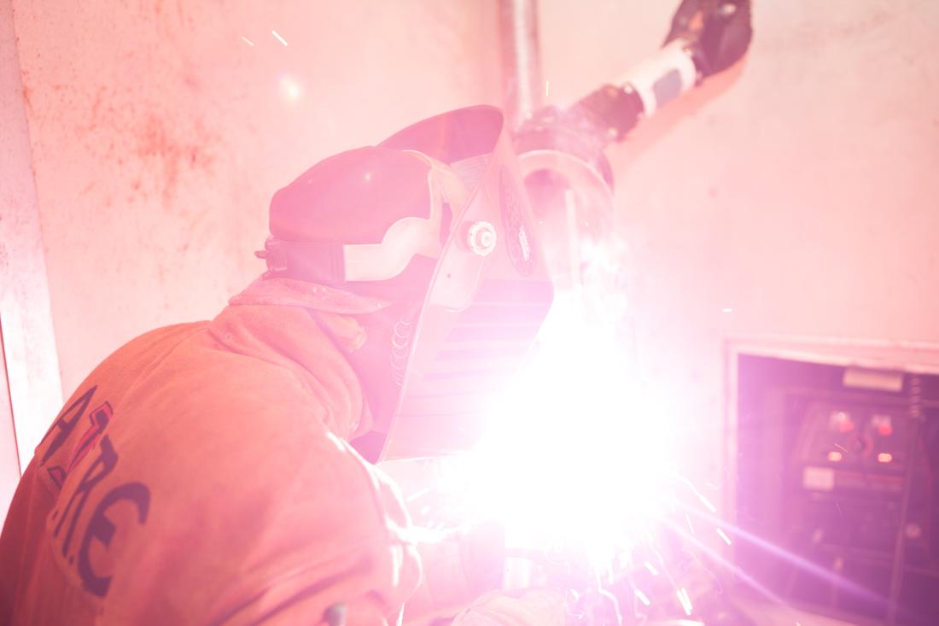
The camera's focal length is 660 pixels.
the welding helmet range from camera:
65.3 cm
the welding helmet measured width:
26.9 cm
